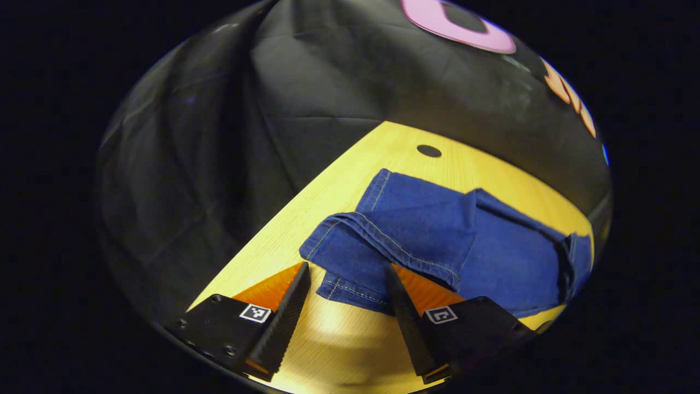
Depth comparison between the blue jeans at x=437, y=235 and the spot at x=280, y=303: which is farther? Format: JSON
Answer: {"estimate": "blue jeans at x=437, y=235"}
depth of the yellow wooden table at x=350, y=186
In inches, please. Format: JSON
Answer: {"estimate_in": 8.8}
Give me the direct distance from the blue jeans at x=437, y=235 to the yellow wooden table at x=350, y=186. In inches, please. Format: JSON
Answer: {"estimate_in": 4.9}
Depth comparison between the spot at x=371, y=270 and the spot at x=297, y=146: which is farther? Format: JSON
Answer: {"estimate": "spot at x=297, y=146"}
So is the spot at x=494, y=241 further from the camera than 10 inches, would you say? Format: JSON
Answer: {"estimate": false}
